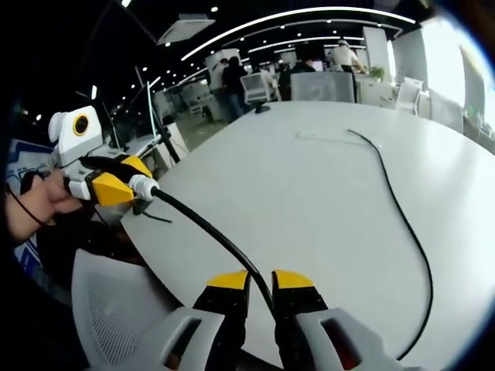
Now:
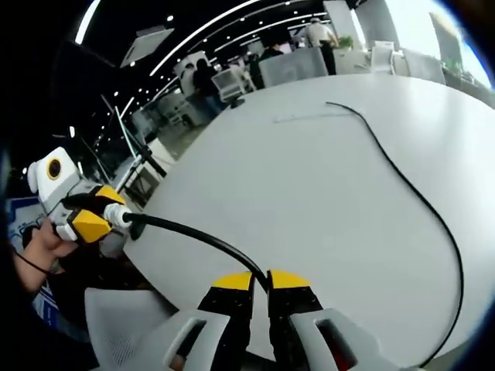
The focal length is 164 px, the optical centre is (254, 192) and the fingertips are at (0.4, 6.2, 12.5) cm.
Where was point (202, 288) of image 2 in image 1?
[195, 280]
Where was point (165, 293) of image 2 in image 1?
[160, 275]
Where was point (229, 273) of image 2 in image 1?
[225, 271]
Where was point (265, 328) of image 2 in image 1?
[266, 328]
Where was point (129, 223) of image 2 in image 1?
[153, 198]
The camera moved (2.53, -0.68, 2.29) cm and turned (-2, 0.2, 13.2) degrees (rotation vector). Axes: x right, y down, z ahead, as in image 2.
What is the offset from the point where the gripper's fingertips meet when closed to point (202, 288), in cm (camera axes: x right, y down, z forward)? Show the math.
In image 1: (195, 280)
Lens distortion: too large to triangulate
Depth ≈ 23.5 cm
Right of the camera ≈ -9.0 cm
Down from the camera ≈ 16.5 cm
From the fingertips = (right, down, depth) - fingertips = (-9.0, 16.5, 23.5) - (0.4, 6.2, 12.5) = (-9.4, 10.3, 11.0) cm
Between the fingers? no
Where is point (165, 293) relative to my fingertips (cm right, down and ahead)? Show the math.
In image 1: (160, 275)
Lens distortion: too large to triangulate
Depth ≈ 25.1 cm
Right of the camera ≈ -18.2 cm
Down from the camera ≈ 20.7 cm
From the fingertips = (right, down, depth) - fingertips = (-18.2, 20.7, 25.1) - (0.4, 6.2, 12.5) = (-18.6, 14.5, 12.6) cm
Between the fingers? no
